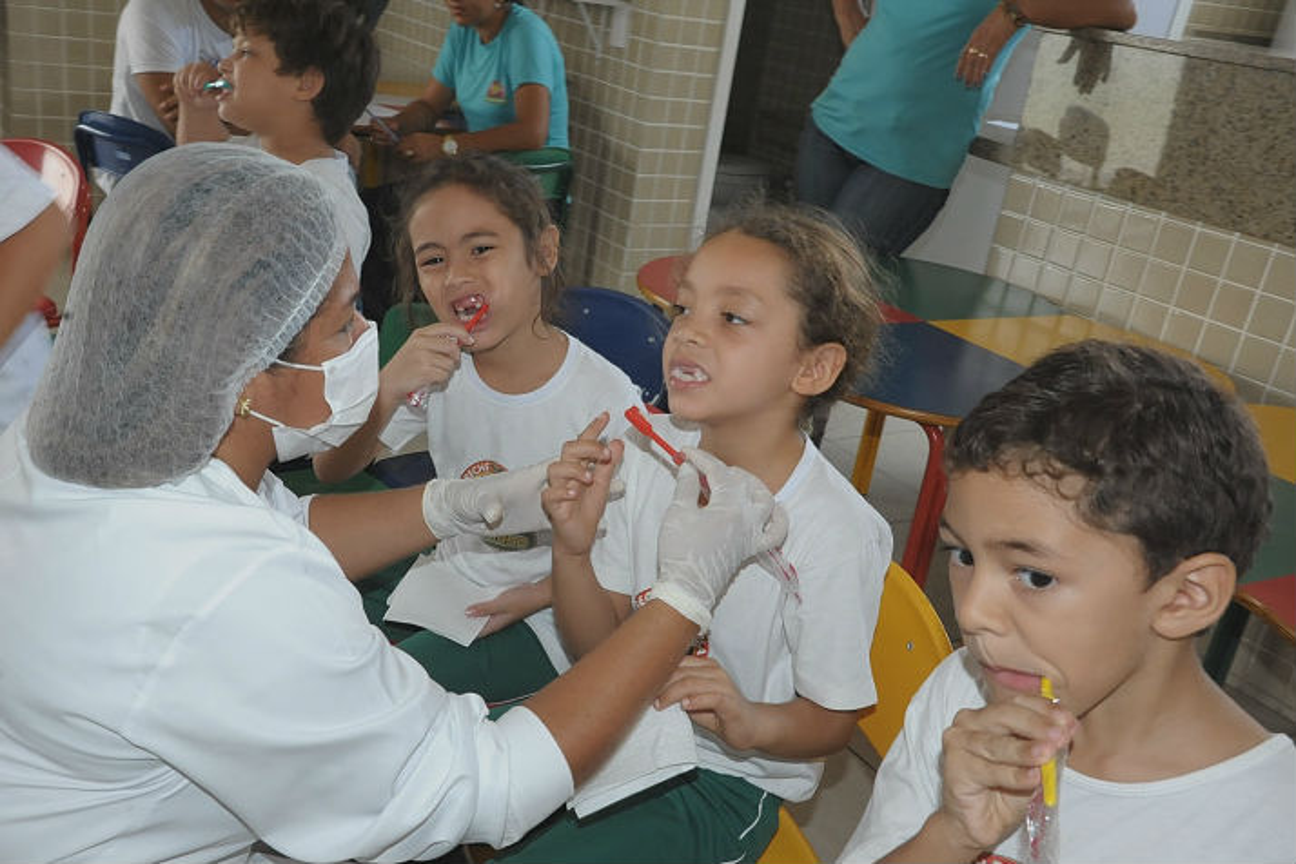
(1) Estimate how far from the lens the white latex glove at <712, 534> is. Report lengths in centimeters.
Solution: 121 centimeters
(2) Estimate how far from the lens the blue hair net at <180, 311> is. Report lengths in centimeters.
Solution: 101 centimeters
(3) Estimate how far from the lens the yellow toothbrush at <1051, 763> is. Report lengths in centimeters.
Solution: 97 centimeters
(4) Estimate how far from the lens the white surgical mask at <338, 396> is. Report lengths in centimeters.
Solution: 119 centimeters
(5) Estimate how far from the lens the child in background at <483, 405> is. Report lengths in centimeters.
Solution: 163 centimeters
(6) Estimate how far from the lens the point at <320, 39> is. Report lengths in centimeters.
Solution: 200 centimeters
